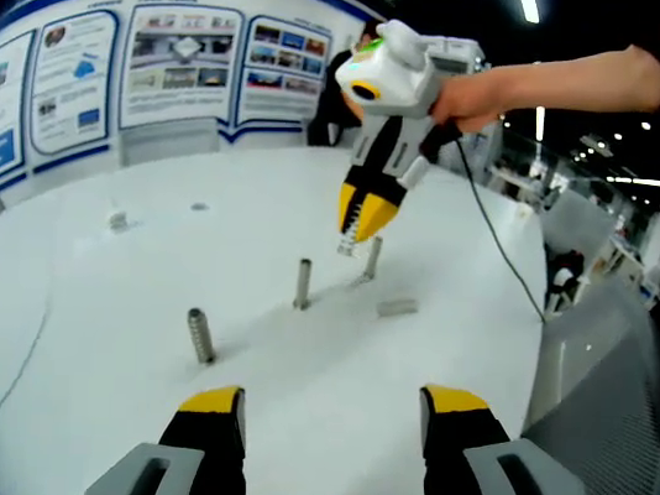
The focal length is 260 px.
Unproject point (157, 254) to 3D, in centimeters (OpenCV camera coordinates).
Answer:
(-24.6, 0.5, 31.7)

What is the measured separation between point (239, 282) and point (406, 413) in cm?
23.2

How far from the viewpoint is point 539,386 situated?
216 millimetres

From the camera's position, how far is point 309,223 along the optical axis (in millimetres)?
476

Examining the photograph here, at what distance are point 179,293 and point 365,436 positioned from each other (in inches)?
9.52

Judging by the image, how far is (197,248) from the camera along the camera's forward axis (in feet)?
1.140

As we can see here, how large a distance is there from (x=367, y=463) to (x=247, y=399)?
10.6 cm

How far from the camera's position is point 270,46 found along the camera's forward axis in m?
1.824

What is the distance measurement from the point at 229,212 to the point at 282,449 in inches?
16.44

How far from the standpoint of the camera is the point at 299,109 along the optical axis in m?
2.420

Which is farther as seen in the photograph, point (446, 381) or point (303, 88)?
point (303, 88)

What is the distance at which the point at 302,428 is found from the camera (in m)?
0.162

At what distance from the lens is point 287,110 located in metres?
2.333

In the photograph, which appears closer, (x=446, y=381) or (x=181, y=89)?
(x=446, y=381)

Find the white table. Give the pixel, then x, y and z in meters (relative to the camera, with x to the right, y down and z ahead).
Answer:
[115,275], at (-0.283, 0.030, 0.260)

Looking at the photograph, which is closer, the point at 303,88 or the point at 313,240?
the point at 313,240

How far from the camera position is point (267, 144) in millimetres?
2379

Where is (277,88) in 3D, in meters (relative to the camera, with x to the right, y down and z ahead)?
(-0.489, -1.515, 2.128)
